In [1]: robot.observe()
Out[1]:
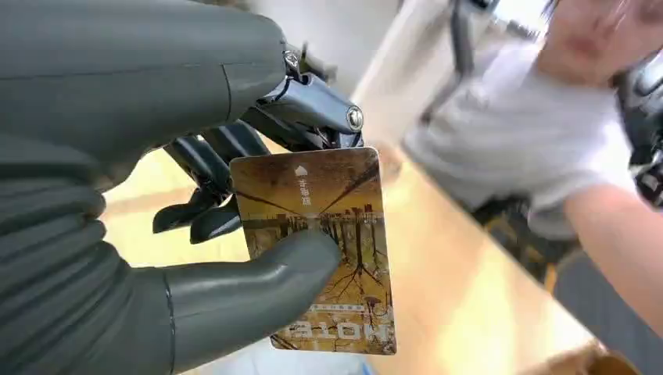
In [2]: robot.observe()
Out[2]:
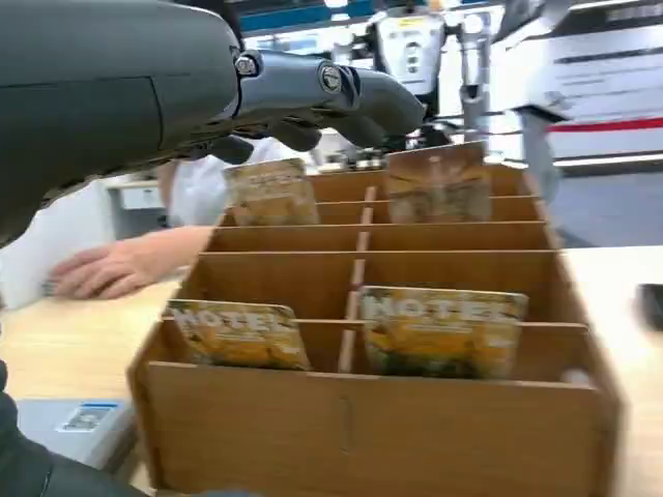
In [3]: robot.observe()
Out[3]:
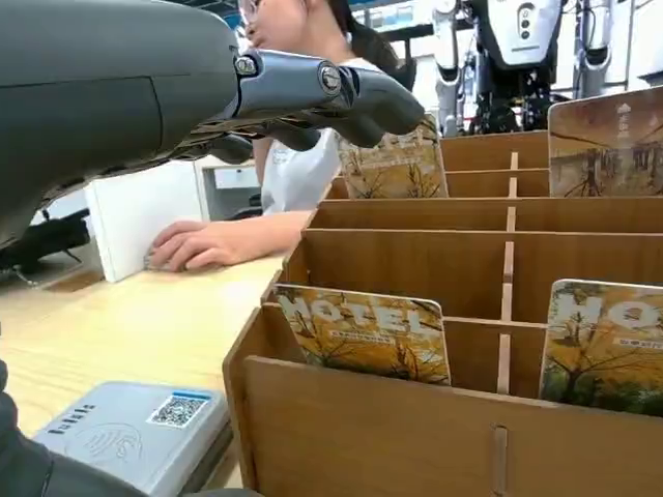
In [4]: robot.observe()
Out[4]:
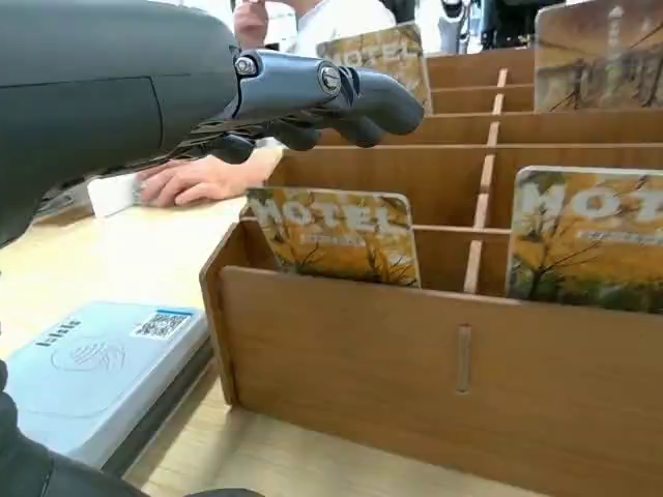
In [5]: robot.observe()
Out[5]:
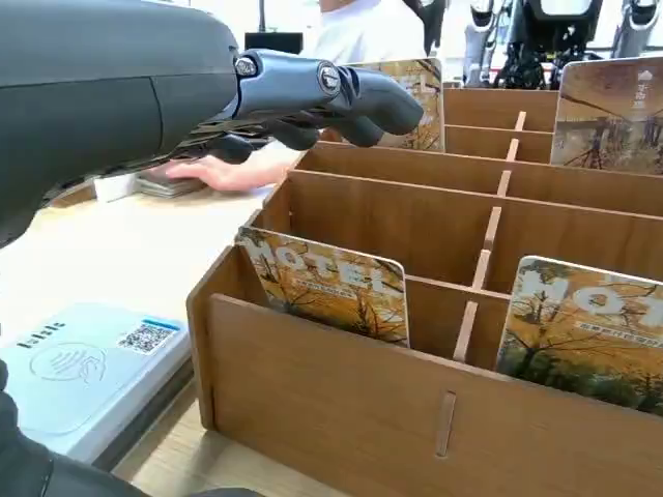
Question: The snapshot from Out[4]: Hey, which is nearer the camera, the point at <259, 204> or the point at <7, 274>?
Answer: point at <259, 204>

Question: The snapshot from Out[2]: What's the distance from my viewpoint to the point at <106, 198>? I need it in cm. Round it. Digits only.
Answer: 58

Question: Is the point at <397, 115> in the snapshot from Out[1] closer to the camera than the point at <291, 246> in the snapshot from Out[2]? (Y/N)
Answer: N

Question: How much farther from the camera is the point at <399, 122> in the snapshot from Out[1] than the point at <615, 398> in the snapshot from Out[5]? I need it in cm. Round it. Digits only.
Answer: 36

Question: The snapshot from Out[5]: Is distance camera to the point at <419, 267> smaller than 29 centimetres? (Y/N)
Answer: Y

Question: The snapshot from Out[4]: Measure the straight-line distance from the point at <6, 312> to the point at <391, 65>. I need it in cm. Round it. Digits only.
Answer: 29

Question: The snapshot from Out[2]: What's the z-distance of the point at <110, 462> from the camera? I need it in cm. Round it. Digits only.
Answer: 21

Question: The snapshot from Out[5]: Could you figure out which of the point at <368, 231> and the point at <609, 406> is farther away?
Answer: point at <368, 231>

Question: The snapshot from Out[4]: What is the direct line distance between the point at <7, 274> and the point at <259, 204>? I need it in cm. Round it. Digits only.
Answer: 32

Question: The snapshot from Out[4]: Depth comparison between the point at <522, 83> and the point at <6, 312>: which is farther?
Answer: point at <6, 312>

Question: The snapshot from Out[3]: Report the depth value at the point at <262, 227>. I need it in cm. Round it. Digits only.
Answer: 49

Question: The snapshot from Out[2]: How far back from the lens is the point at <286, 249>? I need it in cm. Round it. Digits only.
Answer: 26

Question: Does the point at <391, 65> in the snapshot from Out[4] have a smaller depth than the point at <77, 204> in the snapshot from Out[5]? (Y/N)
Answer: Y

